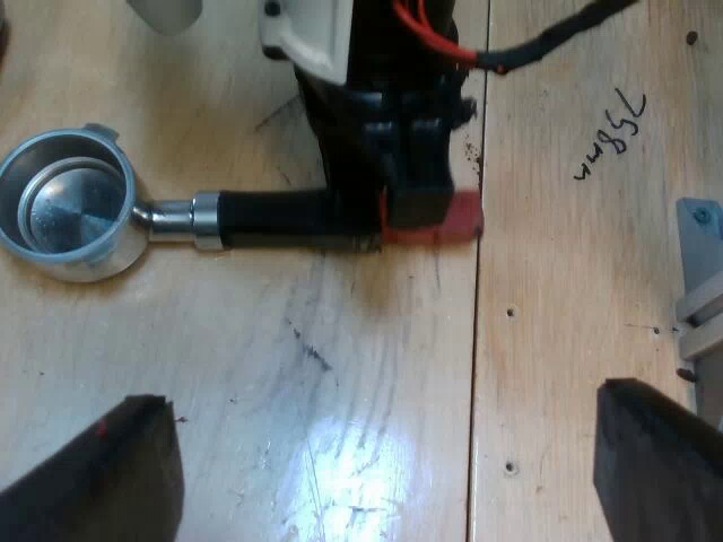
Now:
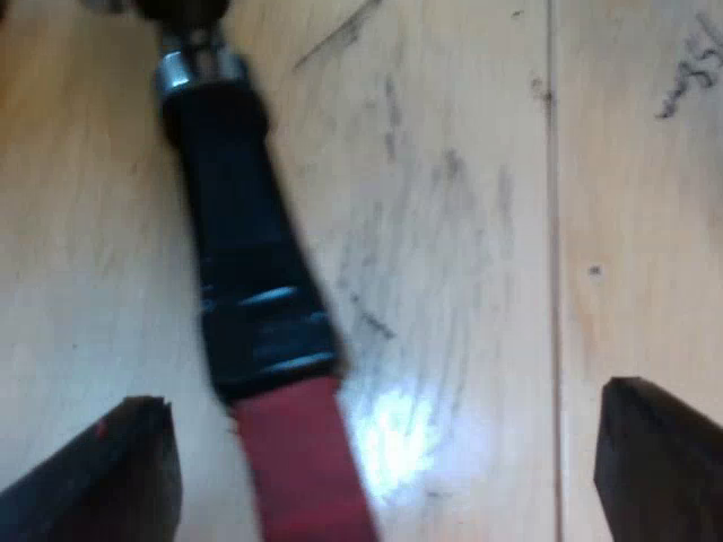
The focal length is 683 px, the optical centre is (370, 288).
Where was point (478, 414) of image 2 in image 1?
[401, 439]
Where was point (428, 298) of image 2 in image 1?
[363, 335]
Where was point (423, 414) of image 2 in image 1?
[352, 438]
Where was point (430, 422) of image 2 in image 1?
[359, 445]
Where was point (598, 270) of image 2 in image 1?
[512, 312]
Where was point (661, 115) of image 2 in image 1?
[579, 176]
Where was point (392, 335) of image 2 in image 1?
[329, 368]
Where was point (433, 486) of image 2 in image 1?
[358, 502]
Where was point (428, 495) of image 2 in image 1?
[354, 510]
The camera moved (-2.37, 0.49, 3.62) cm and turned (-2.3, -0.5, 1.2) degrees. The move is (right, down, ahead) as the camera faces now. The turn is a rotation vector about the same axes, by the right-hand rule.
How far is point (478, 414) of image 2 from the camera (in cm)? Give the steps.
In image 1: (401, 439)
Lens distortion: small
Corrected for the turn = (401, 439) rotated by (2.3, 0.5, -1.2) degrees = (410, 410)
Disparity in x = 410 − 478 = -68 px
Pixels from centre = 410 − 370 = 40 px
Depth = (focal length × move right − pixels from centre × move ahead) ÷ disparity = (683 × (-2.37) − 40 × 3.62) ÷ (-68) = (-1618.71 − 144.8) ÷ (-68) = -1763.51 ÷ (-68) = 25.9 cm
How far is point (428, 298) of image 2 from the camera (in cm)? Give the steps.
In image 1: (363, 335)
Lens distortion: small
Corrected for the turn = (363, 335) rotated by (2.3, 0.5, -1.2) degrees = (370, 308)
Disparity in x = 370 − 428 = -58 px
Pixels from centre = 370 − 370 = 0 px
Depth = (focal length × move right − pixels from centre × move ahead) ÷ disparity = (683 × (-2.37) − 0 × 3.62) ÷ (-58) = (-1618.71 − 0) ÷ (-58) = -1618.71 ÷ (-58) = 27.9 cm
